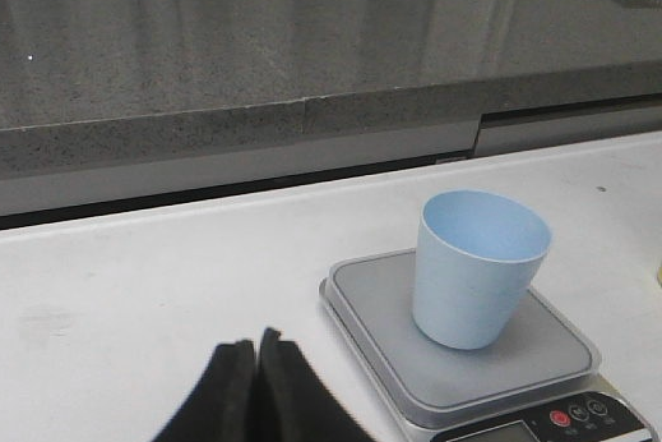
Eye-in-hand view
**Question:** Can you tell how far the cup is from the camera? In millimeters, please.
**Answer:** about 354mm

**Question:** What is the real-world size of the cup at its longest? In millimeters, please.
**Answer:** about 102mm

**Question:** How wide is the cup, so I know how far to open the claw? In millimeters, please.
**Answer:** about 66mm

**Question:** What's the range from the camera to the scale? In millimeters, please.
**Answer:** about 390mm

